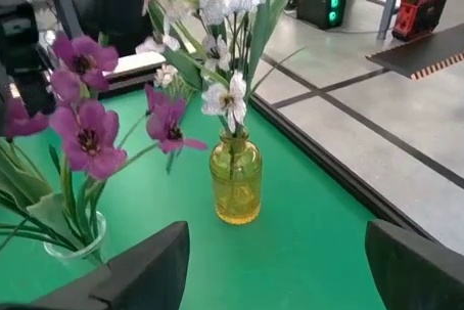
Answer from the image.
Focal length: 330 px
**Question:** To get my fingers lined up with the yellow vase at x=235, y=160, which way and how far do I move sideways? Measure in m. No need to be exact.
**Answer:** Maybe 0.02 metres left.

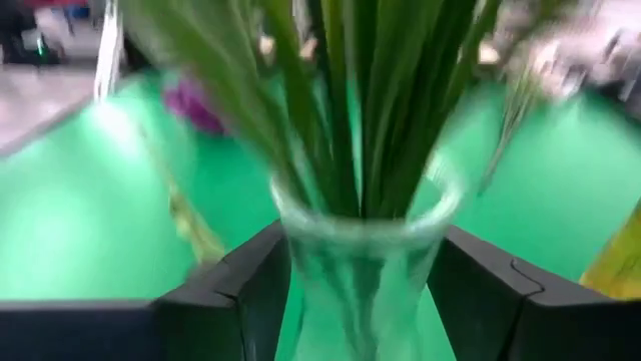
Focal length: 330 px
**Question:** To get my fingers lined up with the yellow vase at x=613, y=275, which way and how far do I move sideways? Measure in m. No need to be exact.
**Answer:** Maybe 0.15 metres right.

